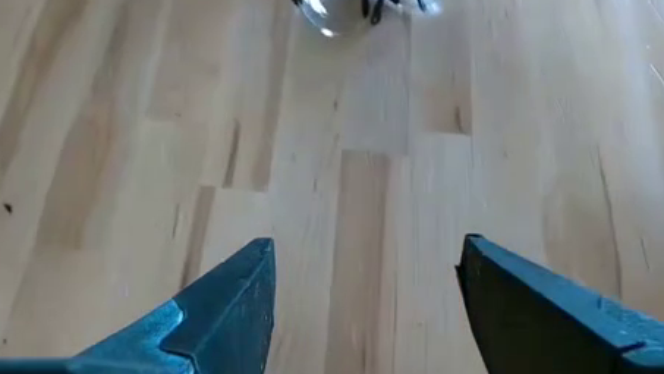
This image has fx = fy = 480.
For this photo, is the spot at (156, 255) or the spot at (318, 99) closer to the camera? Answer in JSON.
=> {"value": "spot at (156, 255)"}
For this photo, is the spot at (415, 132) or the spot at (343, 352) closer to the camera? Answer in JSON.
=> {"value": "spot at (343, 352)"}
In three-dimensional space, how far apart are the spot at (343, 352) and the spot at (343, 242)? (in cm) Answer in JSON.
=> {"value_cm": 6.3}
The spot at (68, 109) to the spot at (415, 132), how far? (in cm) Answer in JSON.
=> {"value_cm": 23.0}
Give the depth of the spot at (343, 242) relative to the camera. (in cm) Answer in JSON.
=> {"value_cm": 29.1}
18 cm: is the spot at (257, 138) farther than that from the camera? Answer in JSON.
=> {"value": true}
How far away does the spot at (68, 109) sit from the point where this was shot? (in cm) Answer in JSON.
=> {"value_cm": 30.6}
